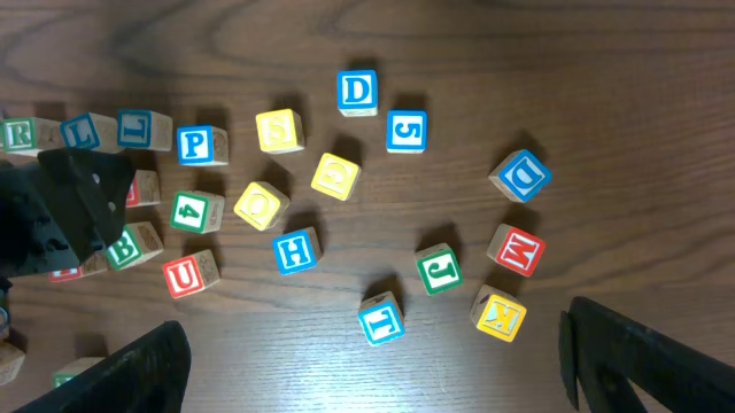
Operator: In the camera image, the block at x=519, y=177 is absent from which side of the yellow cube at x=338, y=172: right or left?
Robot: left
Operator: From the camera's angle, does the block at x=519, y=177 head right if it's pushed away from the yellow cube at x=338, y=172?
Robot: yes
